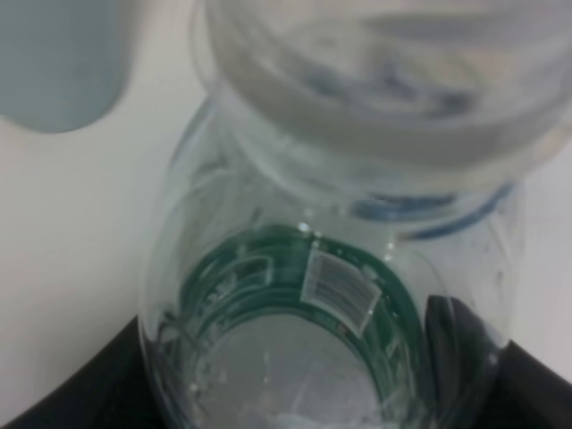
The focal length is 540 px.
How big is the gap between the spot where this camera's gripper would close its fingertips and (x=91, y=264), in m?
0.138

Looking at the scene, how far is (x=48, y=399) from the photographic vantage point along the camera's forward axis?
81 mm

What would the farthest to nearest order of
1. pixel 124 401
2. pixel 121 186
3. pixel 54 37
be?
1. pixel 121 186
2. pixel 54 37
3. pixel 124 401

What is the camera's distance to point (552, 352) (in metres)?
0.231

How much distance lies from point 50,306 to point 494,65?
0.279 m

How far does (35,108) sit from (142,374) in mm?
178

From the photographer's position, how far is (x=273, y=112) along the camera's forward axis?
0.296 meters

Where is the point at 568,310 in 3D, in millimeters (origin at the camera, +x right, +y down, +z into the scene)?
(127, 41, 243)

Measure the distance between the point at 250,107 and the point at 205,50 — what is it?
4.3 cm

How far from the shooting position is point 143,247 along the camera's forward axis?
9.25 inches

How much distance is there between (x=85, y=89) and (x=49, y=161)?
3.8 cm

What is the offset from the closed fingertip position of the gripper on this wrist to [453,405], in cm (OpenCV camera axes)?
(3.0, 0.8, -0.9)

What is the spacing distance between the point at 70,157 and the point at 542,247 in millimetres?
227

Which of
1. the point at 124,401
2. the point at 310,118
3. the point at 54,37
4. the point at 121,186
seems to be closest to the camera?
the point at 124,401

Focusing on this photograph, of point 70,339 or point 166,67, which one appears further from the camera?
point 166,67

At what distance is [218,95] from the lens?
0.293m

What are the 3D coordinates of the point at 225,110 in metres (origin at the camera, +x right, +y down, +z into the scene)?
(-0.031, -0.058, 0.290)

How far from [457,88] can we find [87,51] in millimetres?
205

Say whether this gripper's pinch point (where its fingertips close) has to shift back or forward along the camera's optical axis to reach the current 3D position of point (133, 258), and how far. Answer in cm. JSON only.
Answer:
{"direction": "forward", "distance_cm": 11.1}

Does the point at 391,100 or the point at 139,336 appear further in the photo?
the point at 391,100

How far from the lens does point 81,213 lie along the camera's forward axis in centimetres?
24.0

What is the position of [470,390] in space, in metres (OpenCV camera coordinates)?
(0.035, 0.033, 0.103)

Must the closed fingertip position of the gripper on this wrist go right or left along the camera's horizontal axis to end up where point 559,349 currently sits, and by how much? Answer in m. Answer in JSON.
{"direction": "right", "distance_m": 0.113}

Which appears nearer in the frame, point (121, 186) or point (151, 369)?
point (151, 369)

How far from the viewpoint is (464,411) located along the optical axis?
0.106 meters

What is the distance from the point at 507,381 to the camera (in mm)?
88

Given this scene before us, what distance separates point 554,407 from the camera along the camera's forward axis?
0.077m
